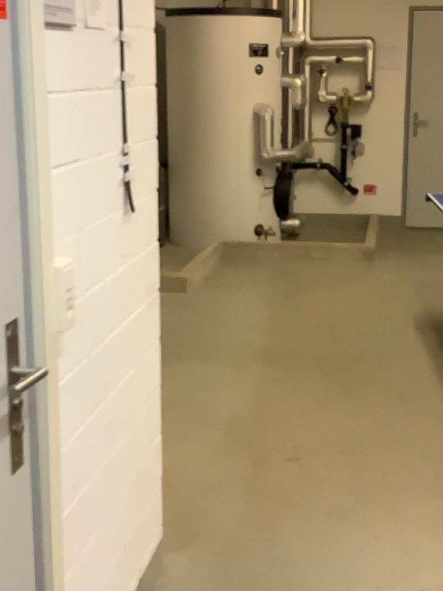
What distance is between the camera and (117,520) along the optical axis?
7.83ft

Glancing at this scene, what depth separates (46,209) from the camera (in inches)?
72.9

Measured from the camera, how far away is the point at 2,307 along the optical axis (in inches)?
66.3

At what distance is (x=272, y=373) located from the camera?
4.75m

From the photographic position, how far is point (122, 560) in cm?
240

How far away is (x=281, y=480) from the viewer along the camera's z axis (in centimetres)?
361

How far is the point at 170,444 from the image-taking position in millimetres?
3921

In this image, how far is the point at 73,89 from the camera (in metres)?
2.02

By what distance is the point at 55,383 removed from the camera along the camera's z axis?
2013 millimetres
